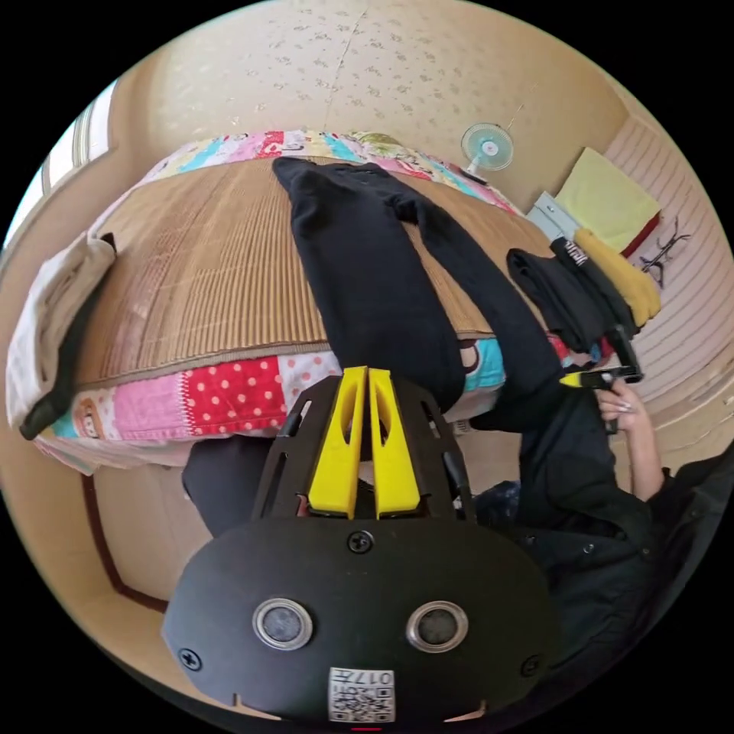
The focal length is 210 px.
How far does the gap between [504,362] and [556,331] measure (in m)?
0.377

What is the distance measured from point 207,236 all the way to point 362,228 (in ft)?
1.345

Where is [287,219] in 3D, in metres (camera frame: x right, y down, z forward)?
(-0.225, -0.428, 0.473)

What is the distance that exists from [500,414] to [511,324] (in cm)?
26.3

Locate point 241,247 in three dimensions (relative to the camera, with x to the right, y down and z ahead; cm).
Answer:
(-30.1, -30.2, 40.0)

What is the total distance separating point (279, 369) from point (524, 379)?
54.7cm

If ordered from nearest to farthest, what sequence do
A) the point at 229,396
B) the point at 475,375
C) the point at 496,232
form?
the point at 229,396
the point at 475,375
the point at 496,232

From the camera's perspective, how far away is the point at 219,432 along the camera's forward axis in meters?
0.294

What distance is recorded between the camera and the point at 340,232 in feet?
1.379

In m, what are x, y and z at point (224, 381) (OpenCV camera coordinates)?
(-0.231, 0.007, 0.296)

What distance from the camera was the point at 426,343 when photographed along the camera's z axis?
1.248 ft

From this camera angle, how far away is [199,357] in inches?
11.43

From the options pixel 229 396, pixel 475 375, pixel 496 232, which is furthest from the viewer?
pixel 496 232

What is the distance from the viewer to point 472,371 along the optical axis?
0.446 meters

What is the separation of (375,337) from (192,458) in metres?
0.414

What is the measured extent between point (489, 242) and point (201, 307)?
3.420 ft

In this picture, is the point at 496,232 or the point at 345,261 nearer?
the point at 345,261

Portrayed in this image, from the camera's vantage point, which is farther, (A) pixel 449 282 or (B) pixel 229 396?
(A) pixel 449 282

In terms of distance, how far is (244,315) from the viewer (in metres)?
0.333

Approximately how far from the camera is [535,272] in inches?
23.10

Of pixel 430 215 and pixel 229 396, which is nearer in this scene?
pixel 229 396

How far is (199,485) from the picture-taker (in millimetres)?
284

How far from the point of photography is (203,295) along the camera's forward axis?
1.099ft
